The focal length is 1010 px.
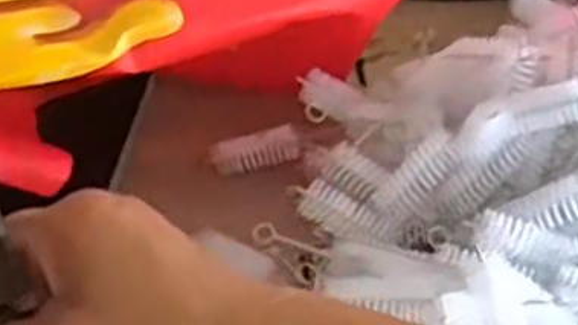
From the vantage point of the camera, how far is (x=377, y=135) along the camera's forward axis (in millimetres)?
532

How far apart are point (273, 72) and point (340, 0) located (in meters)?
0.077

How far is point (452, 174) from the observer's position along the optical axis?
48.9 centimetres

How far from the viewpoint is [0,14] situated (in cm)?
51.2

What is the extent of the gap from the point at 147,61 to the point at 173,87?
13.4 cm

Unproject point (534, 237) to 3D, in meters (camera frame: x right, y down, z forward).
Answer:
(0.113, 0.034, 0.458)

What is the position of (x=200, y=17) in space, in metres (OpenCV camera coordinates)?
(-0.045, -0.074, 0.523)

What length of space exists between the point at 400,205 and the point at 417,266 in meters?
0.045

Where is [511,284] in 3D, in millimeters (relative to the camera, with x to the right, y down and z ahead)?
(95, 52, 426)

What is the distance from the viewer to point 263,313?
34.3cm

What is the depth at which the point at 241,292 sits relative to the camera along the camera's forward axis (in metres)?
0.349

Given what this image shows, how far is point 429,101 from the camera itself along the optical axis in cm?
52.8

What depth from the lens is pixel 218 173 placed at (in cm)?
59.2

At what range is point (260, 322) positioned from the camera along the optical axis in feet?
1.120

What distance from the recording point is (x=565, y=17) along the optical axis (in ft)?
1.853
